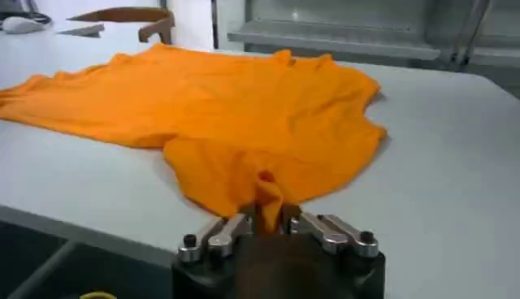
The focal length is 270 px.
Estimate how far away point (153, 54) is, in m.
0.555
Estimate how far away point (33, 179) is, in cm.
24.8
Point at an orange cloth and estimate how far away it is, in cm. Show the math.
Location: (255, 122)
Edge pixels: (42, 127), (377, 144)
Span in pixels = √((377 - 42)² + (144 - 127)²) = 335 px
True span ≈ 39.5 cm
Distance from the camera = focal length · true span / span in pixels = 270 · 39.5 / 335 = 31.8 cm
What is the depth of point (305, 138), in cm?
30.8
